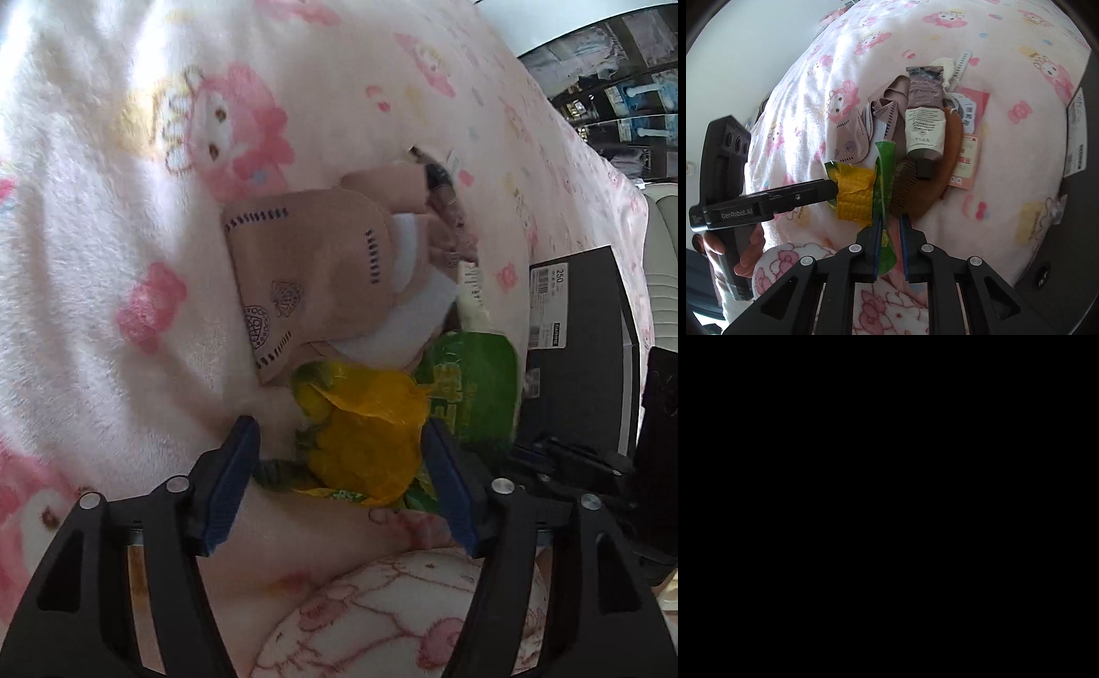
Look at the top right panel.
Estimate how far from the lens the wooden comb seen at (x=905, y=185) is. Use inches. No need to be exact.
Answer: 6
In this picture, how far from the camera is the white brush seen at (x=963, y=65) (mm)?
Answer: 156
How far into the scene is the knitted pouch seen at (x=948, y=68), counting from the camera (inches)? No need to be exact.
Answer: 6
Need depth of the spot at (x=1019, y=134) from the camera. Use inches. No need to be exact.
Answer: 5
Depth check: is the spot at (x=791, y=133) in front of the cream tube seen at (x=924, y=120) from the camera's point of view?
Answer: No
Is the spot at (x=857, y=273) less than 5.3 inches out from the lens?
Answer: Yes
